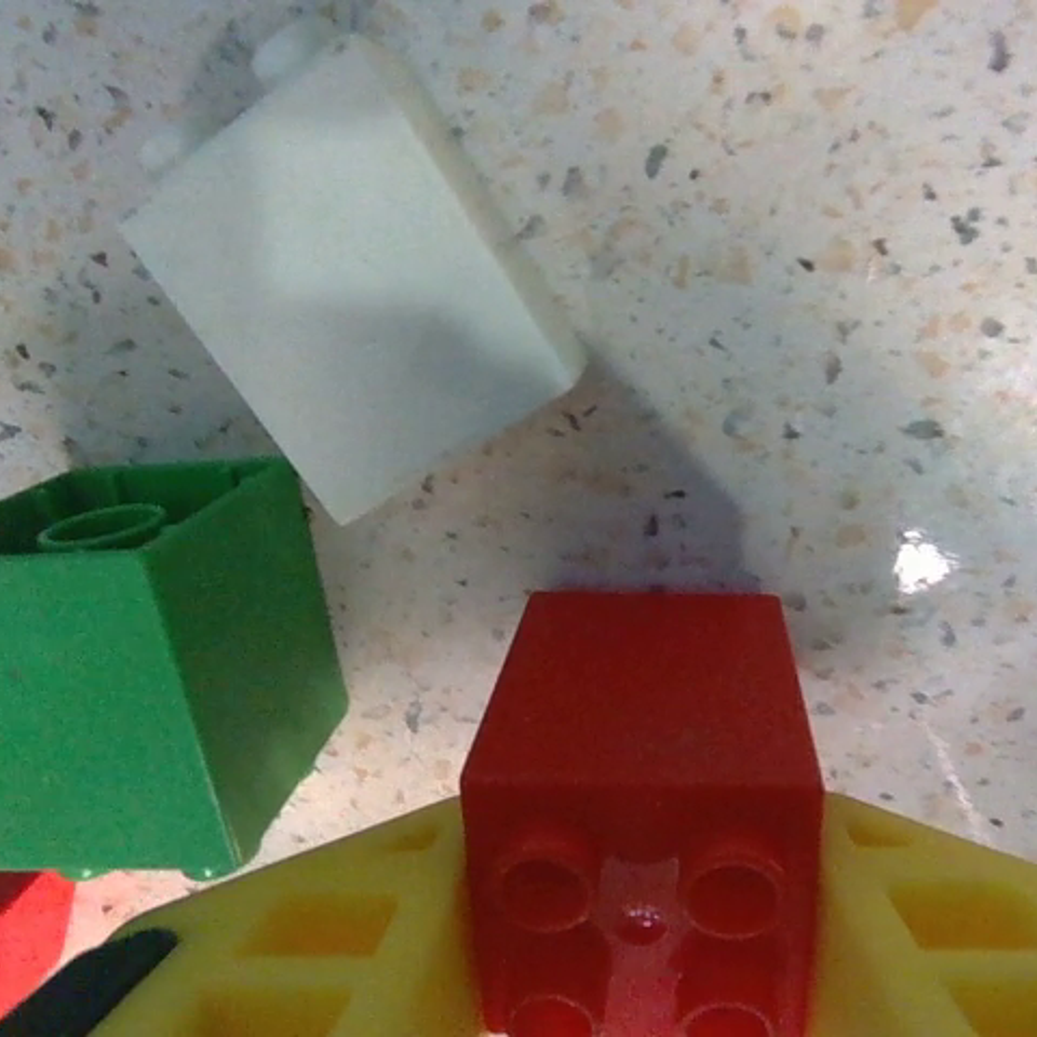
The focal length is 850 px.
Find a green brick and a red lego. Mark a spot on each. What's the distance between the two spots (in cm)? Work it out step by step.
Green brick: pixel (139, 681), depth ≈ 8.4 cm
Red lego: pixel (642, 787), depth ≈ 7.4 cm
Difference in the image plane ≈ 5.1 cm
Depth difference = 8.4 - 7.4 = 1.0 cm
Distance = sqrt(difference in the image plane^2 + depth difference^2) = sqrt(5.1^2 + 1.0^2) = 5.2 cm
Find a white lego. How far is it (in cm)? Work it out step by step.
Position in the image: (335, 253)
Edge pixels: (242, 115), (464, 447)
Size in the image = sqrt((464 - 242)^2 + (447 - 115)^2) = 399 px
Real size ≈ 3.8 cm
Depth = focal length * real size / size in the image = 850 * 3.8 / 399 = 8.1 cm
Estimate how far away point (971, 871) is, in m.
0.071
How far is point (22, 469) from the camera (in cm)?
11.2
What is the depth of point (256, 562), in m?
0.099
